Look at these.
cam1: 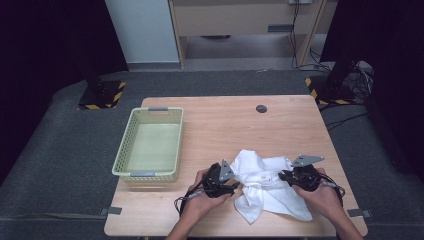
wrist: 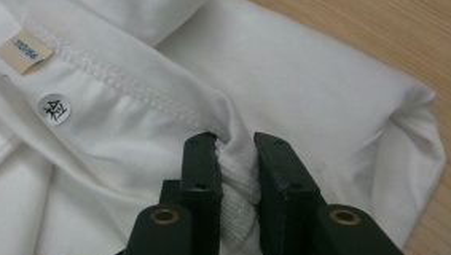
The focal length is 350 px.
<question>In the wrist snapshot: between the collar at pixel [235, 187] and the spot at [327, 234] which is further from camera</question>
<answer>the collar at pixel [235, 187]</answer>
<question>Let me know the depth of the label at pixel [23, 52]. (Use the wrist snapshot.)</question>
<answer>9.2cm</answer>
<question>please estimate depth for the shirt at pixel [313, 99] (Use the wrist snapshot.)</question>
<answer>13.8cm</answer>
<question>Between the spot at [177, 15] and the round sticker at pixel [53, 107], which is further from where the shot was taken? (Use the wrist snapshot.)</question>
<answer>the spot at [177, 15]</answer>
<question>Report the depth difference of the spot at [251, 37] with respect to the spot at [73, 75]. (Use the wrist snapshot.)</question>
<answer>7.1cm</answer>
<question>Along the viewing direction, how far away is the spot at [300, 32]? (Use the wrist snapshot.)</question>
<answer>16.2cm</answer>
